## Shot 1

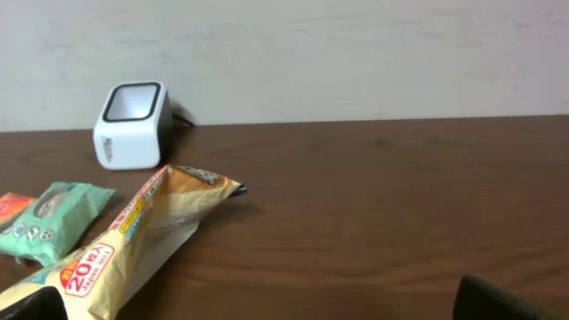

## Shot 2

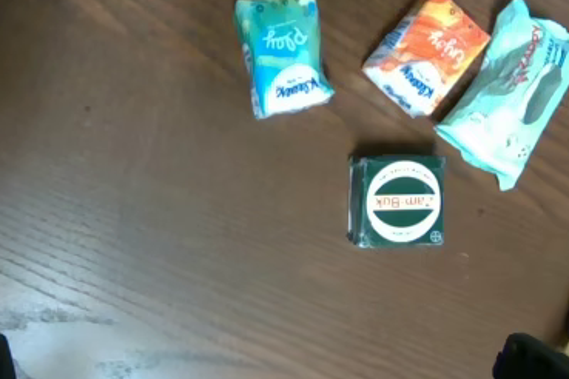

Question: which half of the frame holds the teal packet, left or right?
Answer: right

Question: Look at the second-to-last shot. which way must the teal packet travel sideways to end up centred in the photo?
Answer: right

